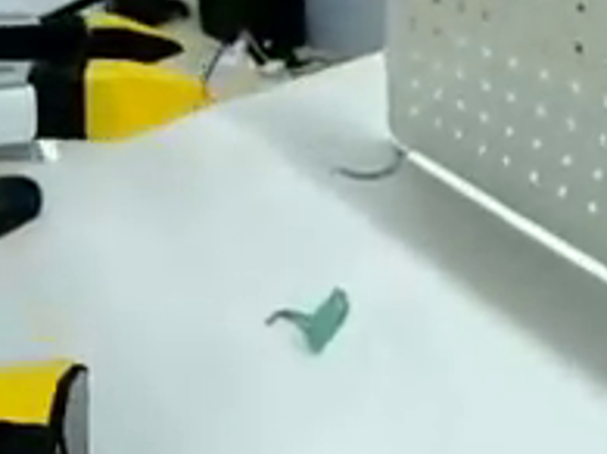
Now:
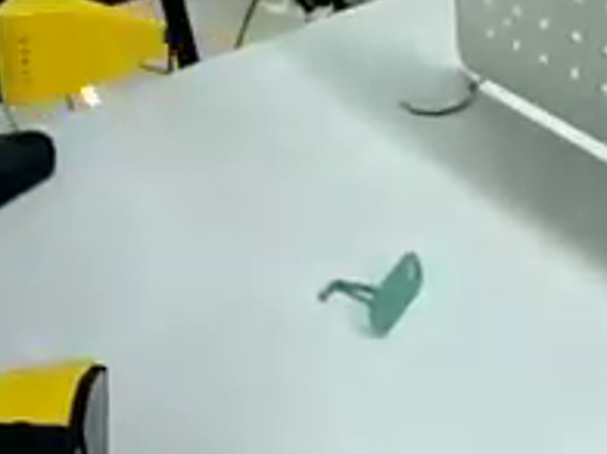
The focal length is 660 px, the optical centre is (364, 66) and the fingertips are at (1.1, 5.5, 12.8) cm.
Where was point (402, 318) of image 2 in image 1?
[330, 344]
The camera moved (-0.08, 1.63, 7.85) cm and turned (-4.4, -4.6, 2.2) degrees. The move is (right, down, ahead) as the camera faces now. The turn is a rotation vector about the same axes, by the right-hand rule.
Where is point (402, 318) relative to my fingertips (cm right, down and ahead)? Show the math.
Match in image 1: (330, 344)
Lens distortion: too large to triangulate
Depth by eye ≈ 29.9 cm
Right of the camera ≈ 1.8 cm
Down from the camera ≈ 12.0 cm
Offset = (right, down, depth) − fingertips = (1.8, 12.0, 29.9) − (1.1, 5.5, 12.8) = (0.7, 6.5, 17.1) cm
Between the fingers? no
